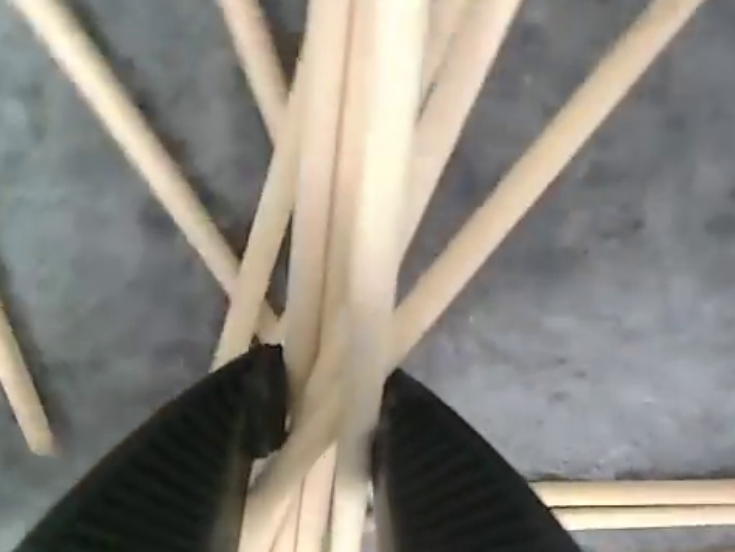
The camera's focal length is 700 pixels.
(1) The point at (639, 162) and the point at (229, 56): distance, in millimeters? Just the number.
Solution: 74
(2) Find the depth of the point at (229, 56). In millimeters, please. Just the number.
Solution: 114
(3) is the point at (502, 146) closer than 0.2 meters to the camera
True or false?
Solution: True.
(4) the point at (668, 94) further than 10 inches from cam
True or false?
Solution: False.
